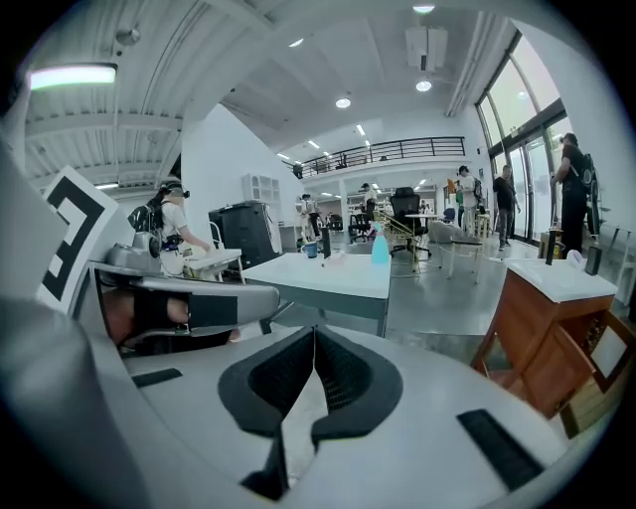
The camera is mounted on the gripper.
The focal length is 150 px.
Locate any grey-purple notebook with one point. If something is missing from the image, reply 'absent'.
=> absent
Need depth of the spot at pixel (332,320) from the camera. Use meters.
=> approx. 0.77 m
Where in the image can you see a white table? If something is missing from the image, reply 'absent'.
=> (329,274)
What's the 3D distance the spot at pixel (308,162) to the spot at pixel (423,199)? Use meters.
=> approx. 5.66 m
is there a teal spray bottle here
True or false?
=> true
